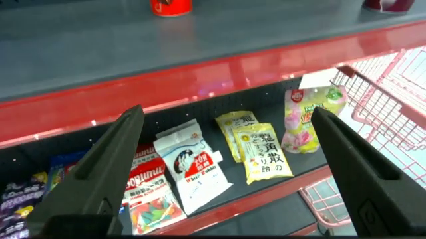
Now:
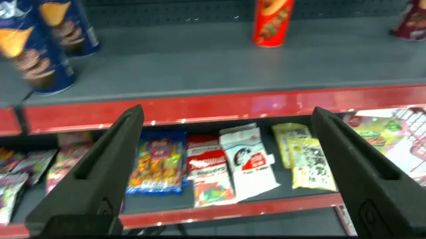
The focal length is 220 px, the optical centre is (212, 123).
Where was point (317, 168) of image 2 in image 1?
[269, 156]
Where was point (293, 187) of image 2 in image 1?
[248, 182]
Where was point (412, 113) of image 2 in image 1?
[348, 78]
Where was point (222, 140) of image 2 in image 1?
[157, 146]
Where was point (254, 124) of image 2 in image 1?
[194, 120]
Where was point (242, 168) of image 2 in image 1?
[186, 175]
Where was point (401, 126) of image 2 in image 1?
[342, 93]
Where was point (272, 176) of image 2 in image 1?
[222, 176]
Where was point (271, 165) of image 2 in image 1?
[219, 163]
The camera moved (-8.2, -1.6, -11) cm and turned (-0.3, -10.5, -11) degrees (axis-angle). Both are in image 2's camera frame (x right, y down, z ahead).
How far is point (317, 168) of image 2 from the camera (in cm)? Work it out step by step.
Same point in image 1: (269, 156)
Lens distortion: small
With the camera's turn undone = (269, 156) rotated by (0.3, 10.5, 11) degrees = (306, 172)
Shift in x = 306 - 317 = -11 px
Pixels from centre = 306 - 212 = 94 px
Depth = (focal length · move right - pixels from centre · move ahead) / shift = (220 · (-8.2) - 94 · (-11)) / (-11) = (-1804 - (-1034)) / (-11) = -770 / (-11) = 70.0 cm
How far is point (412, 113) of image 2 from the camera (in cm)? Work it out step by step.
Same point in image 1: (348, 78)
Lens distortion: small
With the camera's turn undone = (348, 78) rotated by (0.3, 10.5, 11) degrees = (419, 105)
Shift in y = 105 - 113 = -8 px, too small to triangulate
Depth by eye ≈ 66.3 cm
